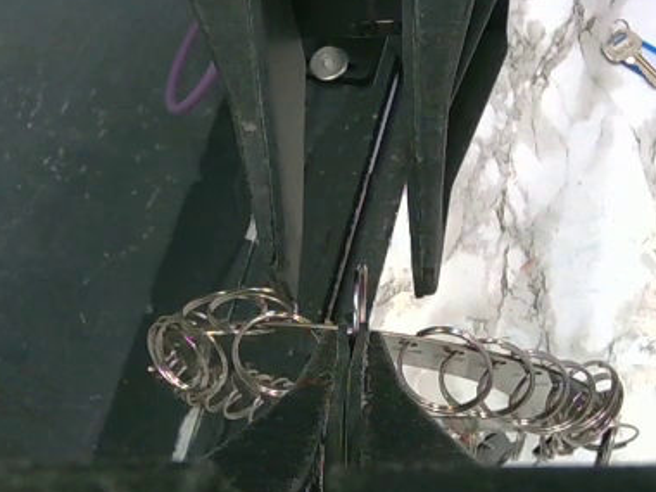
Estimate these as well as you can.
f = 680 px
the spot at pixel (648, 382) camera depth (centimetres)	37.0
camera-to-spot at pixel (617, 296) distance (centimetres)	39.3
distance from camera to the spot at pixel (536, 252) (centimetres)	41.7
the spot at pixel (649, 321) depth (from camera) (centimetres)	38.2
